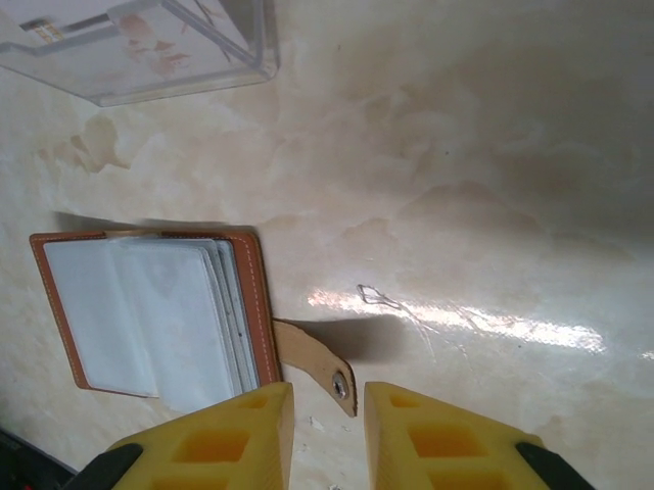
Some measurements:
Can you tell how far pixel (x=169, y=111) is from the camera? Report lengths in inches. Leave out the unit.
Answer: 6.8
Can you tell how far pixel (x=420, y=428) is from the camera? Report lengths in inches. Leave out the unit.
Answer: 2.7
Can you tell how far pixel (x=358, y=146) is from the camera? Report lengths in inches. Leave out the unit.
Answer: 5.4
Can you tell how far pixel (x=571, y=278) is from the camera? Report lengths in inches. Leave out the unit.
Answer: 4.7
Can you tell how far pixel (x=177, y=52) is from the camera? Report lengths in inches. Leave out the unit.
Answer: 6.0
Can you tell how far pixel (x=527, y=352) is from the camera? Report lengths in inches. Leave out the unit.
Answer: 5.2
